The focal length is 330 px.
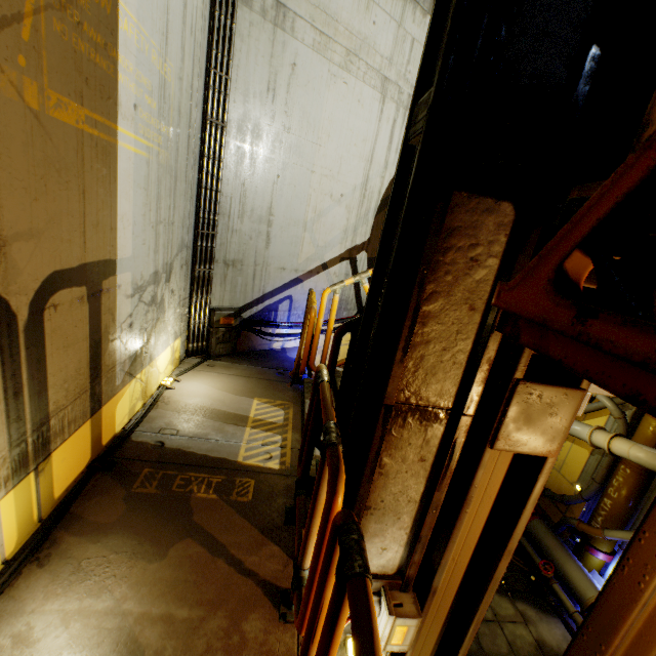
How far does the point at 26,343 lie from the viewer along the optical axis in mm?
1981

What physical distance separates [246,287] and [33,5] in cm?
405

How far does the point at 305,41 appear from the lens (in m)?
4.86

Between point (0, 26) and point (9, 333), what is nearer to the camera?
point (0, 26)

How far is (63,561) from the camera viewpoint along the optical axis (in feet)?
7.07

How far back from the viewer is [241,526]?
264 cm

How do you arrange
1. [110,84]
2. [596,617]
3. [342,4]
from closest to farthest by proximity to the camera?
[110,84] → [596,617] → [342,4]

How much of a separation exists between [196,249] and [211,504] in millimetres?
3454

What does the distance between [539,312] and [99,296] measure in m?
3.01

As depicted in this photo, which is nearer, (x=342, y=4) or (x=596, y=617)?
(x=596, y=617)

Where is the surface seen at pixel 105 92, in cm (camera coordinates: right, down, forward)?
(-158, -167, 233)

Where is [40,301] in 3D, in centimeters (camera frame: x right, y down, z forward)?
(-179, -16, 204)

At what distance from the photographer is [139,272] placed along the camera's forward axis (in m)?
3.29

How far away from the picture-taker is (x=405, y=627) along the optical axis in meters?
2.20

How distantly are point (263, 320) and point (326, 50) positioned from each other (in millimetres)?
4414

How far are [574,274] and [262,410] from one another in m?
3.85

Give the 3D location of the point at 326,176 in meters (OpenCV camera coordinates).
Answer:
(-0.03, -2.70, 5.86)

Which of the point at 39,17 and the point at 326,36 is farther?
the point at 326,36

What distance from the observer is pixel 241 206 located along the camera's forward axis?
5090mm

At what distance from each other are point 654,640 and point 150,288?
5689 millimetres

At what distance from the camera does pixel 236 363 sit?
215 inches

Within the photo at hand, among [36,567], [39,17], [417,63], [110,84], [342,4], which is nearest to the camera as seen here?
[39,17]

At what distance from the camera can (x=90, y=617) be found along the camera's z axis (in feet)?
6.24
